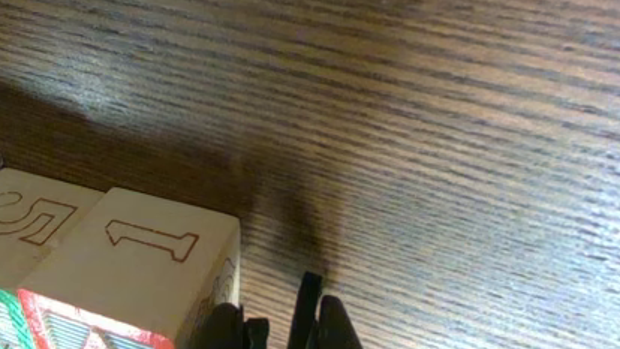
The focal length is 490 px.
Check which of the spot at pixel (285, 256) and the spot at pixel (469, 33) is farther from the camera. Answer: The spot at pixel (285, 256)
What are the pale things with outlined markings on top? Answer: Wooden number blocks
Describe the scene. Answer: Two pale wooden blocks with outlined numbers on top sit side by side at the lower left on a dark brown wood-grain surface. Their front faces have coloured borders, one red and one green. Dark gripper parts poke in at the bottom, and the rest of the surface is empty, with a shadow near the blocks.
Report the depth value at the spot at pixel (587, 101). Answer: 7.2 centimeters
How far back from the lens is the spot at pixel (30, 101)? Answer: 9.4 centimeters
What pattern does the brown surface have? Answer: Streaky wood grain lines
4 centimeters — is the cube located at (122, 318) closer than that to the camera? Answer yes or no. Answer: No
